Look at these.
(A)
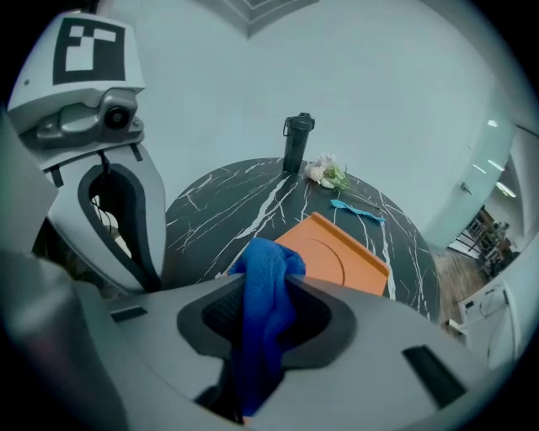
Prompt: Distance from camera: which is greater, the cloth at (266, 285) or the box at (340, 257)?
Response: The box.

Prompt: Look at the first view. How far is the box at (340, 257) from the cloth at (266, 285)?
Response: 0.109 metres.

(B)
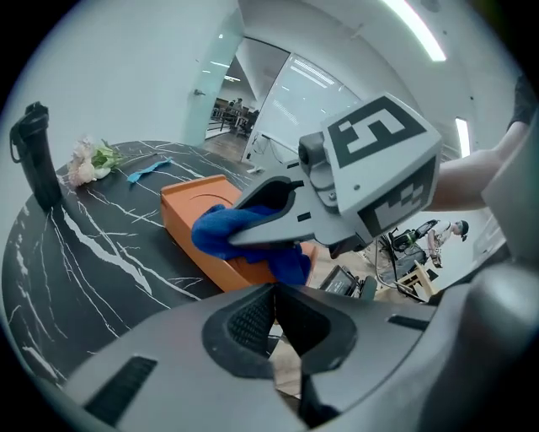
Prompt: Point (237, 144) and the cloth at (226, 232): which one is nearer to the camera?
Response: The cloth at (226, 232).

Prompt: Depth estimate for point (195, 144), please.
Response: 1.923 metres.

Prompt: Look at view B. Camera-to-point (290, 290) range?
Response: 0.073 metres.

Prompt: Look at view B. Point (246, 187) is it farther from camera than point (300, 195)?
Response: Yes.

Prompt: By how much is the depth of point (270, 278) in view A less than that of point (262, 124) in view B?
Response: 2.062 metres.

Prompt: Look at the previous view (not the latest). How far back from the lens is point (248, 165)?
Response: 0.497 metres.

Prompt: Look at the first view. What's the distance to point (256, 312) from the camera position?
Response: 0.073 metres.

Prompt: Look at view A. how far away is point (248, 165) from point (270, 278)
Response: 0.484 metres.

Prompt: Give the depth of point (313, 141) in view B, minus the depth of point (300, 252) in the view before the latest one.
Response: -0.039 metres.

